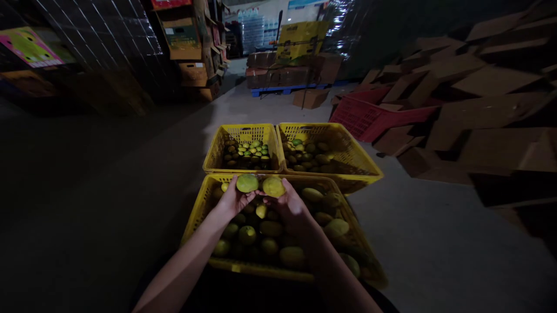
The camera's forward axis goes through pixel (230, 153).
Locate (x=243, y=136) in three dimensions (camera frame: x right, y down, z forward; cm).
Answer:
(9.2, -16.3, 98.9)

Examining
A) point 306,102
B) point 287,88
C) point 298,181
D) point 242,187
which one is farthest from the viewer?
point 287,88

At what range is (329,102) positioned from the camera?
1.595 meters

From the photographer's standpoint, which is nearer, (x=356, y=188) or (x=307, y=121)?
(x=356, y=188)

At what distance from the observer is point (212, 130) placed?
4.348ft

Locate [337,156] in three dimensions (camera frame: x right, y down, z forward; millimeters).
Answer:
(621, 24, 802)

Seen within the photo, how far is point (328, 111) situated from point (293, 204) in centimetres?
167.7

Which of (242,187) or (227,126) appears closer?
(242,187)

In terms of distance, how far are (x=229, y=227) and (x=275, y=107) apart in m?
1.643

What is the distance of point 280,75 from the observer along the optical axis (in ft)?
5.607

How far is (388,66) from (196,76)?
2251mm

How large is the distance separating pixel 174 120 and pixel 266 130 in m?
1.165

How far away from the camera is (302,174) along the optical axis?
0.554 m

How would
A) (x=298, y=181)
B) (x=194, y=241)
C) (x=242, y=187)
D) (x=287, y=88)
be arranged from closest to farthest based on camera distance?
(x=194, y=241) < (x=242, y=187) < (x=298, y=181) < (x=287, y=88)

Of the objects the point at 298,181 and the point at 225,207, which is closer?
the point at 225,207

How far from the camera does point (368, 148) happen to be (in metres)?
1.003

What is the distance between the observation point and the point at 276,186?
1.061 ft

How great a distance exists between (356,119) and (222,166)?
1.115 meters

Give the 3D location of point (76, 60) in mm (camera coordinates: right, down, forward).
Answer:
(-1706, -1365, 1526)

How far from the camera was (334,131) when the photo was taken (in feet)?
2.707

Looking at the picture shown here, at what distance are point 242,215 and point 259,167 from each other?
410 mm

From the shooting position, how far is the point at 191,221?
438 millimetres

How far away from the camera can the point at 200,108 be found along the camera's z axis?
180.8 centimetres
